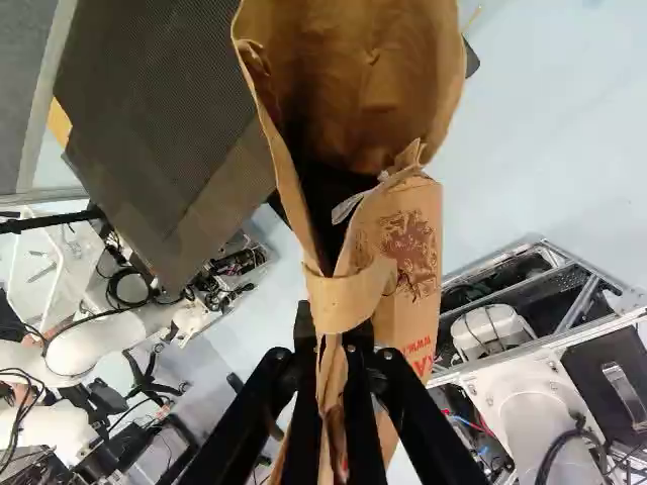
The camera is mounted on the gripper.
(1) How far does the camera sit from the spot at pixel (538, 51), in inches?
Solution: Estimated at 29.1 in.
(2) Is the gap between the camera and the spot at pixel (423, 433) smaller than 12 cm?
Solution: Yes.
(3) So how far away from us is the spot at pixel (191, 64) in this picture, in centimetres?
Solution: Looks like 45.2 cm.
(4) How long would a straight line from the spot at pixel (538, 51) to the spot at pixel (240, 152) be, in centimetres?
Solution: Just about 99.3 cm.
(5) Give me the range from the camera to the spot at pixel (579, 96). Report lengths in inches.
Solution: It's about 29.0 in away.
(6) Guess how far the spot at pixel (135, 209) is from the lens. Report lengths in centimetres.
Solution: It's 61.8 cm away.
